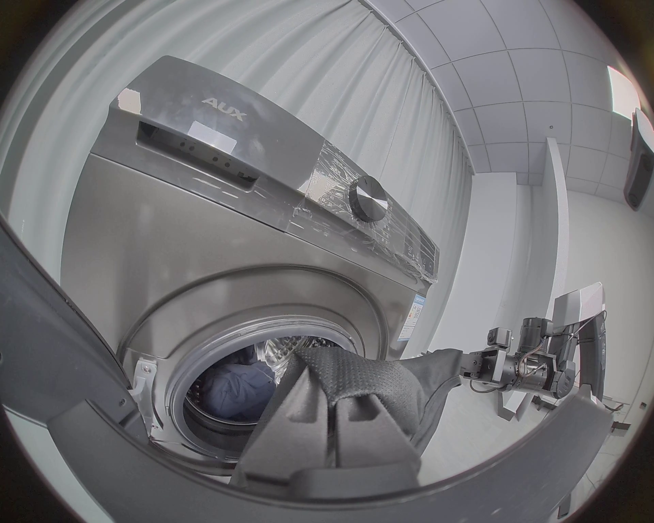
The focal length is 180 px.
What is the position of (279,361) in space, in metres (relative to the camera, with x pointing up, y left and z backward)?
(-0.350, 0.163, -0.551)

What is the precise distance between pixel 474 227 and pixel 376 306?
8.443 ft

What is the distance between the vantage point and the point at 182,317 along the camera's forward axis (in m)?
0.14

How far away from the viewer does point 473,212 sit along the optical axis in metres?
2.00

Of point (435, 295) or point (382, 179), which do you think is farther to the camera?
point (435, 295)

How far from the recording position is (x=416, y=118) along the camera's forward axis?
1097mm

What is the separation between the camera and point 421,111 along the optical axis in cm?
113.8

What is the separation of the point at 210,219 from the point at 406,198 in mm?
1225

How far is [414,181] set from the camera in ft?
3.73

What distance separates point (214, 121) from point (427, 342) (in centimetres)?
239.0

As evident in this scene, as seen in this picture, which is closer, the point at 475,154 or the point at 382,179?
the point at 382,179

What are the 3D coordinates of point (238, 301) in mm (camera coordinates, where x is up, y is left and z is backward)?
(-43, 92, -171)

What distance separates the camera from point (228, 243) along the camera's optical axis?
5.80 inches

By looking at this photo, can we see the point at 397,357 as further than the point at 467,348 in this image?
No

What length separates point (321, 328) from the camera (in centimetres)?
23.0

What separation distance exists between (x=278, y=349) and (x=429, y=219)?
4.730 feet

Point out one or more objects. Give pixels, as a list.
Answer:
- drum (288, 349)

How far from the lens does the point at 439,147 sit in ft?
4.44
